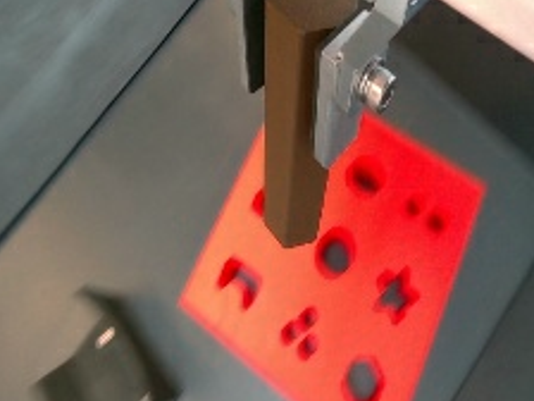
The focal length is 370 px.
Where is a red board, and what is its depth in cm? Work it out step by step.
Position in the image: (344, 323)
Endpoints: (217, 220), (436, 325)
Apparent span = sqrt((436 - 217)^2 + (325 - 220)^2) = 243 px
Real span ≈ 23.3 cm
Depth = focal length * real span / apparent span = 370 * 23.3 / 243 = 35.5 cm
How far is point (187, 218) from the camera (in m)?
0.47
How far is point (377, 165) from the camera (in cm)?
39.9
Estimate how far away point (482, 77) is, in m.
0.41
